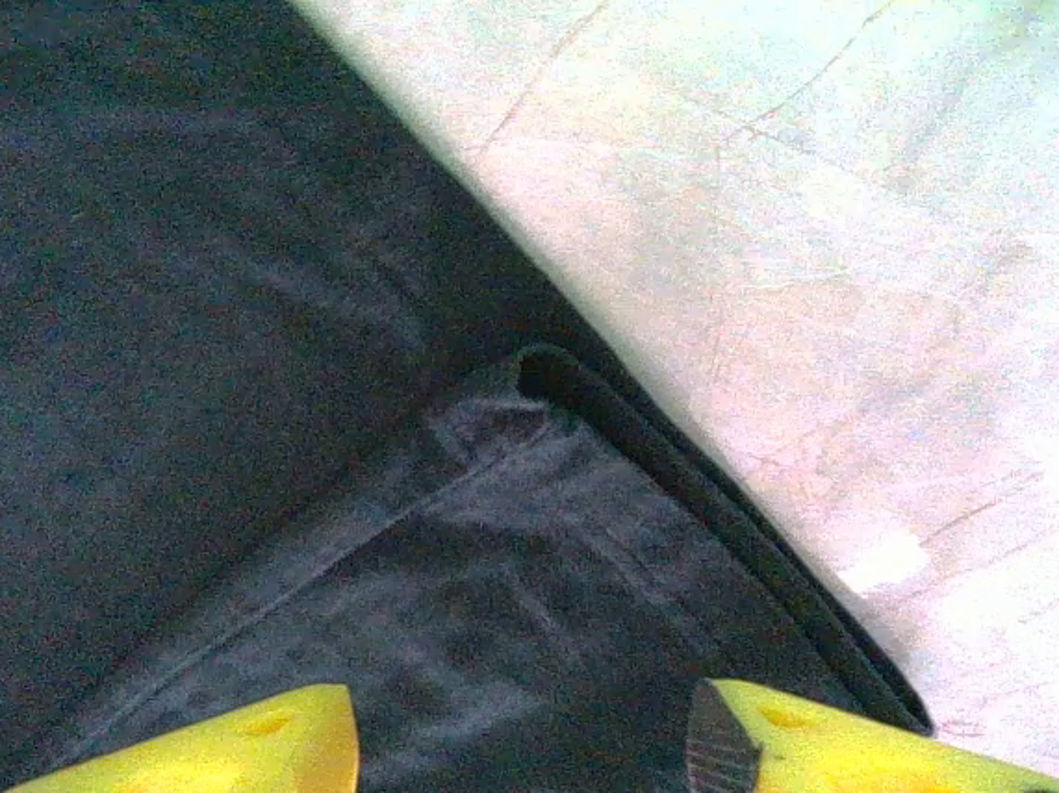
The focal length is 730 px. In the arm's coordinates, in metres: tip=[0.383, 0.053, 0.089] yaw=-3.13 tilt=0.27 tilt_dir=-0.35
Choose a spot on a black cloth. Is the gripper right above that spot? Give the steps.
Black cloth: at (208, 282)
Where the gripper would land: (601, 499)
Gap right in the picture: about -0.090 m
Gap up in the picture: about 0.044 m
Picture right, in the arm's axes = (cos(yaw), sin(yaw)) = (cos(-3.13), sin(-3.13)) = (-1.000, -0.012)
Picture up, in the arm's axes = (-sin(yaw), cos(yaw)) = (0.012, -1.000)
Move = gap right * picture right + gap up * picture up = -0.090 * (-1.000, -0.012) + 0.044 * (0.012, -1.000) = (0.091, -0.043) m
Goal = tip + move = (0.383, 0.053) + (0.091, -0.043) = (0.474, 0.010) m
Distance to move = sqrt(0.091^2 + (-0.043)^2) = 0.101 m
Lined up (within 0.02 m)? 0.101 >= 0.02, so no
